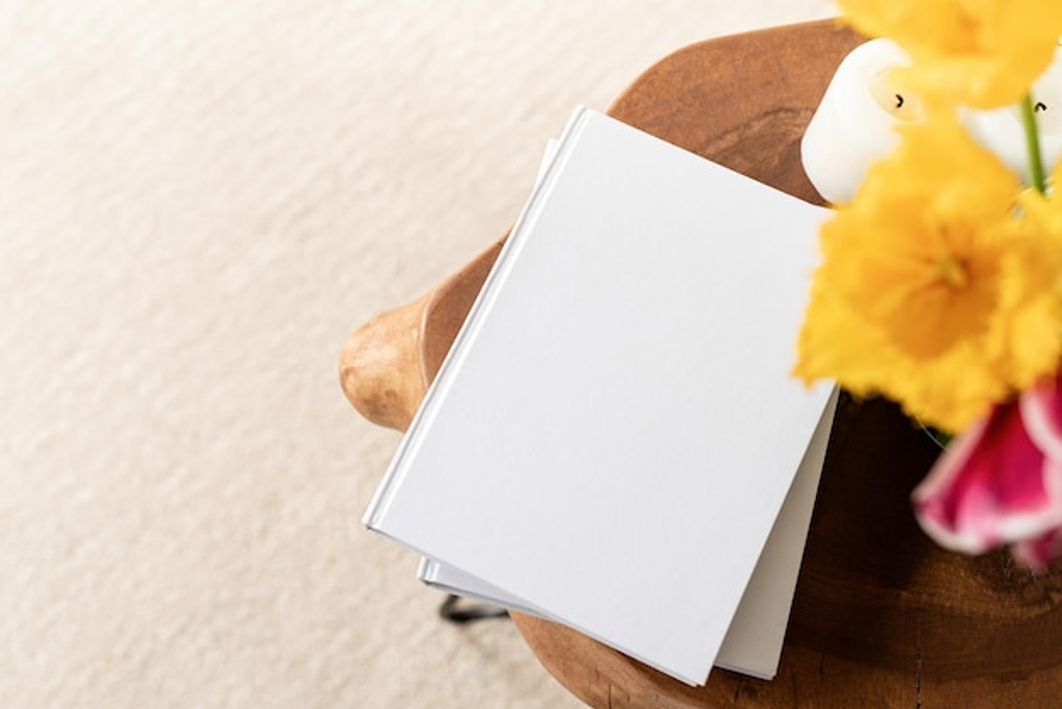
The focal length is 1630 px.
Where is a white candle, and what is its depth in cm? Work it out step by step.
Location: (857, 119)
Edges: (823, 197), (893, 41)
Span in pixels = √((893 - 823)² + (197 - 41)²) = 171 px
Actual span ≈ 9.3 cm
Distance = focal length × actual span / span in pixels = 1630 × 9.3 / 171 = 88.6 cm
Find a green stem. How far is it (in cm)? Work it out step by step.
Location: (1032, 143)
Edges: (1027, 94), (1040, 192)
Span in pixels = √((1040 - 1027)² + (192 - 94)²) = 99 px
Actual span ≈ 4.1 cm
Distance = focal length × actual span / span in pixels = 1630 × 4.1 / 99 = 67.5 cm
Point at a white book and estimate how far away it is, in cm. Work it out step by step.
Location: (620, 401)
Edges: (558, 619), (686, 151)
Span in pixels = √((686 - 558)² + (619 - 151)²) = 485 px
Actual span ≈ 26.2 cm
Distance = focal length × actual span / span in pixels = 1630 × 26.2 / 485 = 88.1 cm
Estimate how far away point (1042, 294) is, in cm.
60.7
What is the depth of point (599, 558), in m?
0.862
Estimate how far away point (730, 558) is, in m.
0.861
